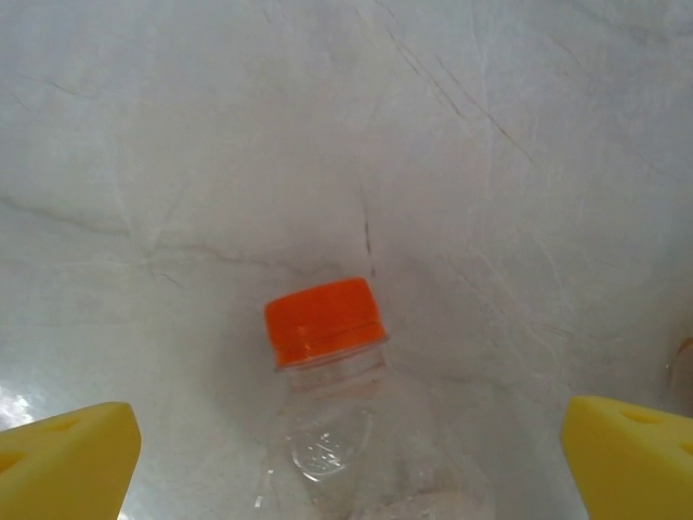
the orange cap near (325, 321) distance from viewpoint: 10.3 cm
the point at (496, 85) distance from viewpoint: 14.1 cm
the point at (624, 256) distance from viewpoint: 14.4 cm
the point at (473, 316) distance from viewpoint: 13.9 cm
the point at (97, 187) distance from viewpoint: 12.9 cm
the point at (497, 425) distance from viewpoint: 13.9 cm
